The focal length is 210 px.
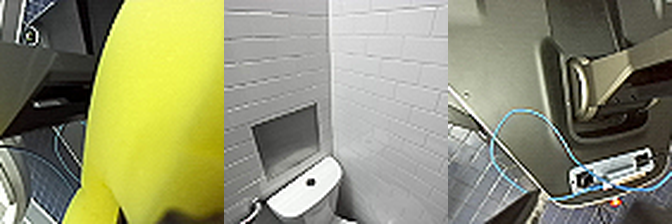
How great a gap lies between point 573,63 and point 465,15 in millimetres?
212

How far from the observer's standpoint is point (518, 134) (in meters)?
0.400

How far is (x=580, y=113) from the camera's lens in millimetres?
394

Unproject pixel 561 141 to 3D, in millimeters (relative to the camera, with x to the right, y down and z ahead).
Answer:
(3, 60, 428)

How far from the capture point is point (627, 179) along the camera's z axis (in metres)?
0.439

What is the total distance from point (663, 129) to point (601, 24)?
1.011ft

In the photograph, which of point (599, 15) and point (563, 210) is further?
point (563, 210)

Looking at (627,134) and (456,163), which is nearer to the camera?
(627,134)

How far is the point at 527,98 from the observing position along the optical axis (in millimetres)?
414

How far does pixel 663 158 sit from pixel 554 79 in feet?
1.100

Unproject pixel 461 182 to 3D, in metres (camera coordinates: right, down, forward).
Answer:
(-0.302, 0.216, 0.657)

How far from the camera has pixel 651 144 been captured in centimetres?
51.2

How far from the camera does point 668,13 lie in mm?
580

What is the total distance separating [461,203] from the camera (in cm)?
65.6

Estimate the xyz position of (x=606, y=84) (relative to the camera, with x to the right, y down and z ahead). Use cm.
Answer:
(7.3, -4.3, 33.3)

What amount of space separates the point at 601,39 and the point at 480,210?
0.628m

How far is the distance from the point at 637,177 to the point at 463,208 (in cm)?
53.4

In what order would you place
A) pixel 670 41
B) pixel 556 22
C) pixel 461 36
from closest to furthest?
pixel 670 41 < pixel 461 36 < pixel 556 22

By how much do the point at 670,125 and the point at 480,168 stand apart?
572mm

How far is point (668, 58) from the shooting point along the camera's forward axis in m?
0.242

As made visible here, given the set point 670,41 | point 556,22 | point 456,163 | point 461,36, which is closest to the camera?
point 670,41

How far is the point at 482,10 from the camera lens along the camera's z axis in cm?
40.8

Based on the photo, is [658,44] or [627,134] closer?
[658,44]
